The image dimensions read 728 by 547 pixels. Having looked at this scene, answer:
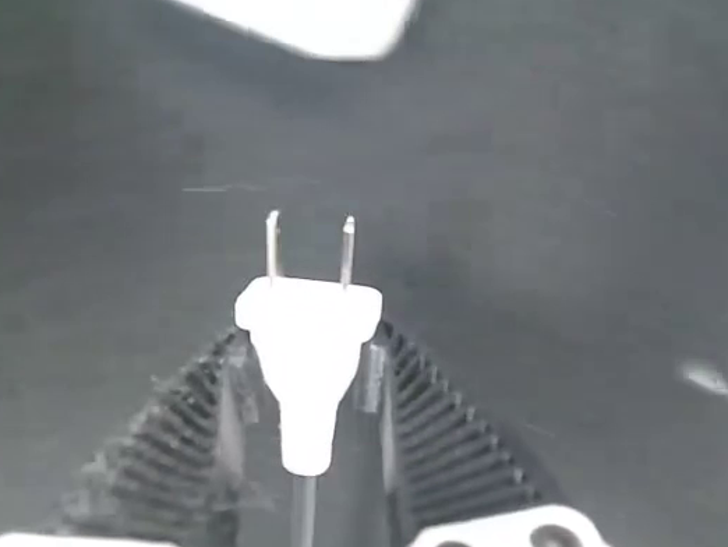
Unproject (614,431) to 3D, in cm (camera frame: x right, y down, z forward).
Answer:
(6.6, 4.2, 17.1)

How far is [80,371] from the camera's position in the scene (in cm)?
15.0

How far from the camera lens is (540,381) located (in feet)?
0.540

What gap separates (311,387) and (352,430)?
4.7cm

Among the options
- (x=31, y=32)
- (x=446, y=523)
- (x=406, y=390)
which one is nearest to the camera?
(x=446, y=523)

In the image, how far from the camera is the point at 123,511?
8.0 centimetres

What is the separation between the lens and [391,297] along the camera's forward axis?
0.154 meters

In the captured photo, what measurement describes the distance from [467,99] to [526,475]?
3.35 inches

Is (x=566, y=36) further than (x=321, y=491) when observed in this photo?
No

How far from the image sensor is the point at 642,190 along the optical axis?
153 millimetres

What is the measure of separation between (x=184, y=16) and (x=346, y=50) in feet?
0.113

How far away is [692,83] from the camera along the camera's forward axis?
147mm

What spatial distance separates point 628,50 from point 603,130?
1.8 centimetres

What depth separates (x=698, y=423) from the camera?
0.569 ft

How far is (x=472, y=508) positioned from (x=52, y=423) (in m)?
0.114

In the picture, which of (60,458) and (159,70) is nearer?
(159,70)

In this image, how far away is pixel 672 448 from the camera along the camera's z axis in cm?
17.5

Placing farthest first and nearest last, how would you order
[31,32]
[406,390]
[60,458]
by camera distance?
[60,458] > [31,32] > [406,390]

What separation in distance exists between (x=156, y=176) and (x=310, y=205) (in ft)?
0.113

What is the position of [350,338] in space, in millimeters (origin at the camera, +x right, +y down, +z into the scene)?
(-3, 12, 120)

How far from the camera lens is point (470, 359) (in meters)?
0.161

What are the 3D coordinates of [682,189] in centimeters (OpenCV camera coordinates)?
(7.6, -2.0, 15.4)

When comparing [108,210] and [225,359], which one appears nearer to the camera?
[225,359]
